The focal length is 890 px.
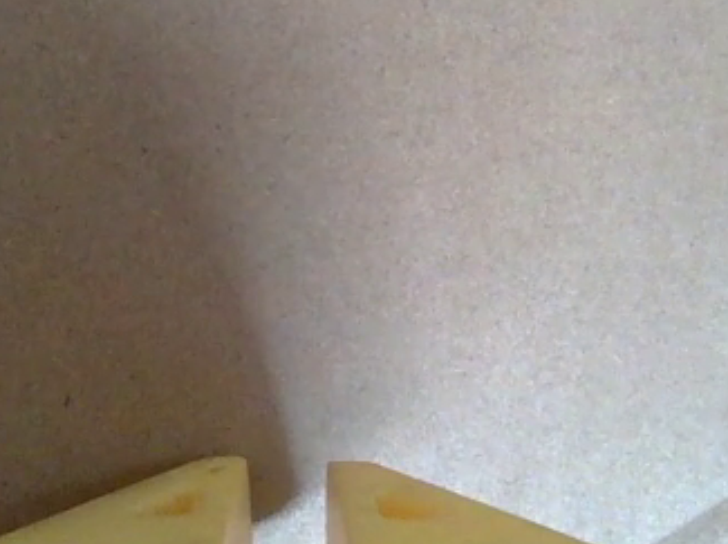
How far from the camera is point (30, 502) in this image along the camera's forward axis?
0.276 feet

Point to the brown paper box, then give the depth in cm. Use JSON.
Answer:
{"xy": [458, 86], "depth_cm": 10.6}

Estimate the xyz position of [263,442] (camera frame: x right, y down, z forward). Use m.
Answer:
(-0.011, 0.019, 0.100)

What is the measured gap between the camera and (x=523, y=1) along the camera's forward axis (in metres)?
0.110

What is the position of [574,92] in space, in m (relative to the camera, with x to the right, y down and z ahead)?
(0.028, -0.024, 0.119)

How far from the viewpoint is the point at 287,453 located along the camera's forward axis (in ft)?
0.337

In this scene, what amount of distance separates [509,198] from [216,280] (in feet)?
0.141

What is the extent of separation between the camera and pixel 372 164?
101mm

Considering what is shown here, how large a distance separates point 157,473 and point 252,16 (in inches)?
1.88

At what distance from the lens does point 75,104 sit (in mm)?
78

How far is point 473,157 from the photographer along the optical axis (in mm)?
110

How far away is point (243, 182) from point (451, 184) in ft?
0.097

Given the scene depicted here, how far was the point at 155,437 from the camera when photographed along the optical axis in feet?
0.299

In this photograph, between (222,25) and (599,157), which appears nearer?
(222,25)

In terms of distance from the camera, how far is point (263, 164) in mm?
92

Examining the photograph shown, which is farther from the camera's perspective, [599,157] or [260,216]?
[599,157]

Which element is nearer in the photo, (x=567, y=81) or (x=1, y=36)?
(x=1, y=36)
